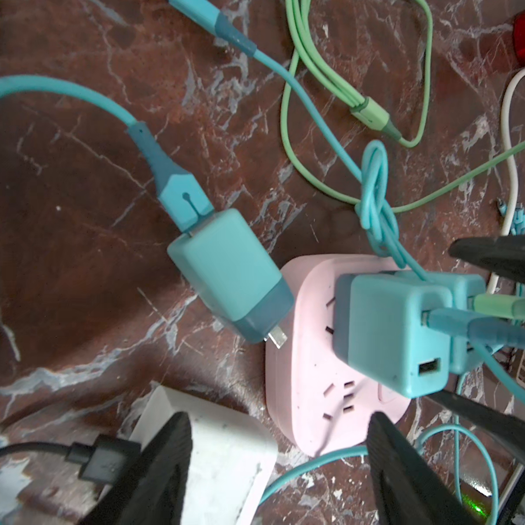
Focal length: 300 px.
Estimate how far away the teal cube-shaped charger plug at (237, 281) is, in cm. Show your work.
Physical size ≈ 4.7 cm
Endpoints: (198, 225), (271, 329)
Size in the image = √((271 - 198)² + (329 - 225)²) = 127 px
Distance = focal length · physical size / size in the image = 300 · 4.7 / 127 = 11.1 cm
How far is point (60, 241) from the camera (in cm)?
11.3
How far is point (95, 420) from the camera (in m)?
0.123
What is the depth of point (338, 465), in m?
0.199
